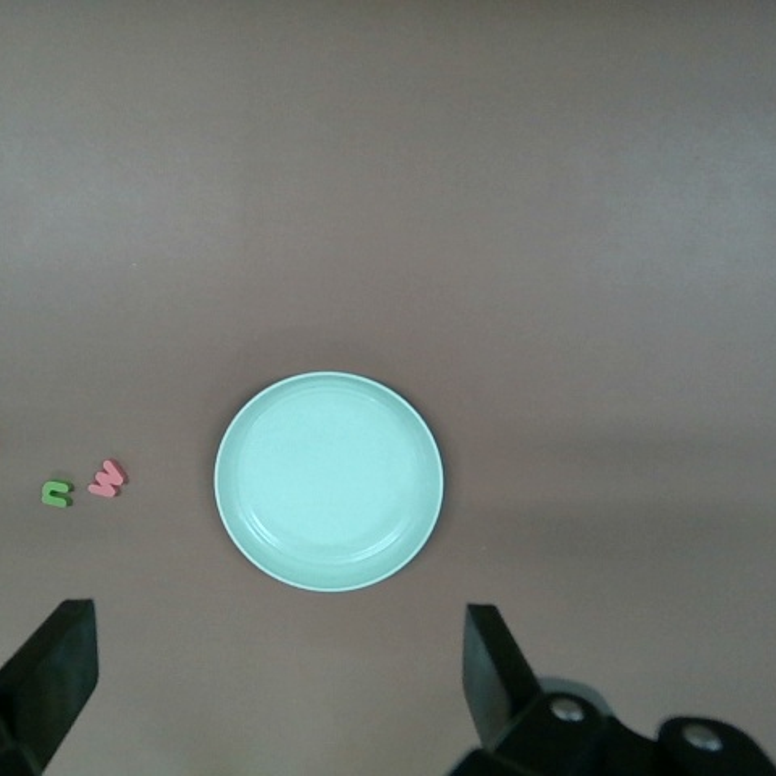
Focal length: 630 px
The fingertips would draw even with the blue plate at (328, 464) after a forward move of 39.4 centimeters.
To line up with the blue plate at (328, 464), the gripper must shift right.
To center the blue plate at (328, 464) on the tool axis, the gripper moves 1.6 centimeters to the right and 5.3 centimeters down.
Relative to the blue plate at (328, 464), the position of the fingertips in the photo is lower.
